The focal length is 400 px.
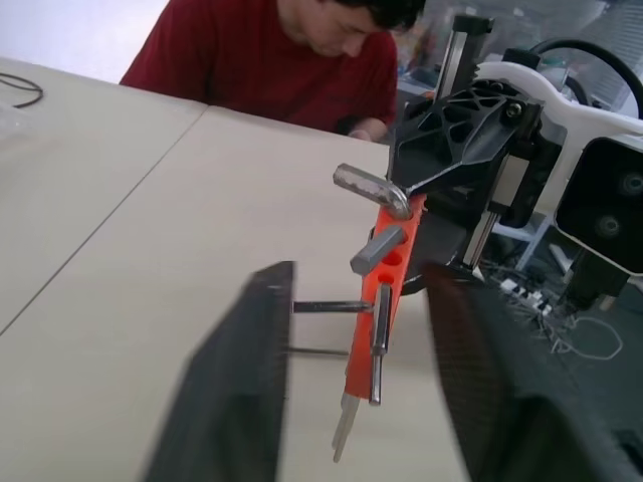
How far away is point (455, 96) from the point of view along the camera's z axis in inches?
5.43

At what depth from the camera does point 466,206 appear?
0.556 feet

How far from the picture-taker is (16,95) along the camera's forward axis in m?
0.529

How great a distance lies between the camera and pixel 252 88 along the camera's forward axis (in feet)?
2.530

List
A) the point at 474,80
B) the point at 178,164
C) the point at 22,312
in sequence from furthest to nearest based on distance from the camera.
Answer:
the point at 178,164
the point at 22,312
the point at 474,80

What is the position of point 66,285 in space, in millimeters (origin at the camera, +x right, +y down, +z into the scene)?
(-187, 31, 289)

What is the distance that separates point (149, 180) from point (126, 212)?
68mm

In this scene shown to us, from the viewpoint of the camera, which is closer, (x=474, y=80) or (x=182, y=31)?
(x=474, y=80)

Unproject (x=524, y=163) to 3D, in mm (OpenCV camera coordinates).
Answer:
(79, -32, 154)

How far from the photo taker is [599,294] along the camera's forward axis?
17.9cm

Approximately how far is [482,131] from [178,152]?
444 millimetres

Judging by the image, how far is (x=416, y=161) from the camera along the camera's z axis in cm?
12.3

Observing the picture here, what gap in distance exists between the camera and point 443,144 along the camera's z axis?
130 millimetres

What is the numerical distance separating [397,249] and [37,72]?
75.7cm

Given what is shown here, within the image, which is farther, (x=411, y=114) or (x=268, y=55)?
(x=268, y=55)

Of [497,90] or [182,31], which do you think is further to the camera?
[182,31]

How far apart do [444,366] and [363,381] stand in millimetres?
26

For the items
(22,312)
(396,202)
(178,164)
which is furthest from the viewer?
(178,164)

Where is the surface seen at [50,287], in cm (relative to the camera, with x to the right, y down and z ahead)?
(-19.6, 3.2, 28.5)

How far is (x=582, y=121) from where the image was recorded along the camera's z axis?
0.475ft

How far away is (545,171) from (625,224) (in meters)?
0.035

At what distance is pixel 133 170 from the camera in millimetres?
439
